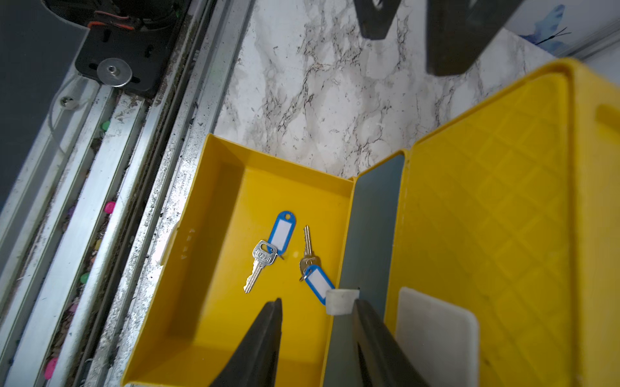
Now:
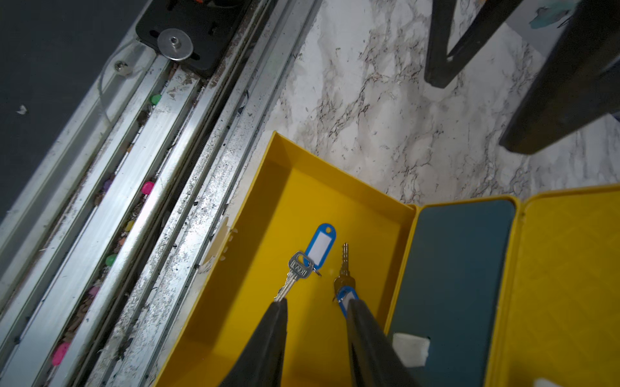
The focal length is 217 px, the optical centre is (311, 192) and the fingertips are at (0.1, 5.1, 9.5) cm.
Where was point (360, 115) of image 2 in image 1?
[306, 106]
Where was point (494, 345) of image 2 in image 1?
[390, 277]
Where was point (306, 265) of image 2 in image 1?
[270, 252]
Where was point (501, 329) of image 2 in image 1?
[394, 262]
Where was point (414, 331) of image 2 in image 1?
[350, 286]
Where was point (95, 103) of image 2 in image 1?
[48, 139]
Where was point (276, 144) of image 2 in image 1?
[217, 146]
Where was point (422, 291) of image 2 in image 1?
[356, 250]
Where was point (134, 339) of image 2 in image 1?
[120, 347]
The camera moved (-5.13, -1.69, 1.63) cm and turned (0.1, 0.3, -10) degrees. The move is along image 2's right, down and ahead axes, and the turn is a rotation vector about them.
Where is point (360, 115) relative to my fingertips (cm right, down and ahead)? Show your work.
Match in image 1: (306, 106)
Lens distortion: small
With the camera's turn undone = (306, 106) rotated by (-0.1, -0.3, 10) degrees = (320, 107)
Disparity in x = 320 - 360 = -40 px
Pixels from centre = 320 - 311 = 9 px
Depth = (focal length * move right - pixels from centre * move ahead) / disparity = (217 * (-5.13) - 9 * 1.63) / (-40) = (-1113.21 - 14.67) / (-40) = -1127.88 / (-40) = 28.2 cm
Right of the camera ≈ 6.4 cm
Down from the camera ≈ -9.3 cm
Offset = (right, down, depth) - fingertips = (6.4, -9.3, 28.2) - (0.1, 5.1, 9.5) = (6.3, -14.4, 18.7) cm
Between the fingers? no
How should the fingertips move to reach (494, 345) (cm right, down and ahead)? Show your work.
Match in image 1: (390, 277)
Lens distortion: small
With the camera's turn undone = (390, 277) rotated by (-0.1, -0.3, 10) degrees = (373, 290)
Disparity in x = 373 - 494 = -121 px
Pixels from centre = 373 - 311 = 62 px
Depth = (focal length * move right - pixels from centre * move ahead) / disparity = (217 * (-5.13) - 62 * 1.63) / (-121) = (-1113.21 - 101.06) / (-121) = -1214.27 / (-121) = 10.0 cm
Right of the camera ≈ 8.5 cm
Down from the camera ≈ 6.6 cm
Offset = (right, down, depth) - fingertips = (8.5, 6.6, 10.0) - (0.1, 5.1, 9.5) = (8.4, 1.5, 0.5) cm
Between the fingers? no
